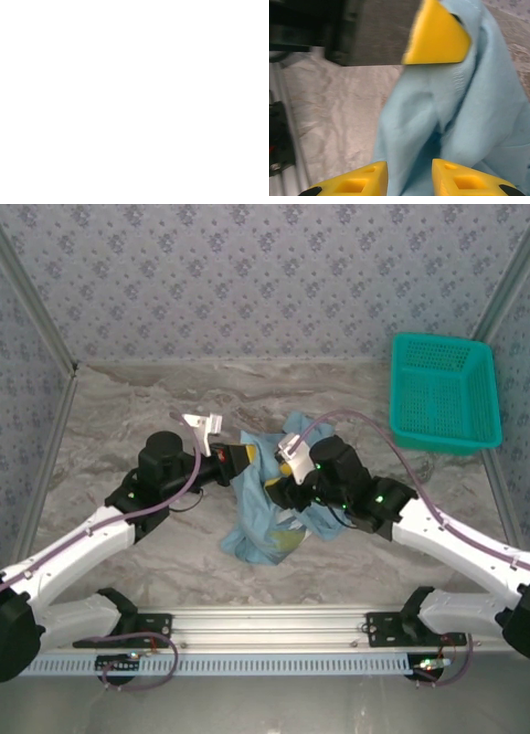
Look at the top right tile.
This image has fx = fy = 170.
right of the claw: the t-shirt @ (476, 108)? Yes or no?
yes
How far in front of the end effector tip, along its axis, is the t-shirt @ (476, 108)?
0.025 m
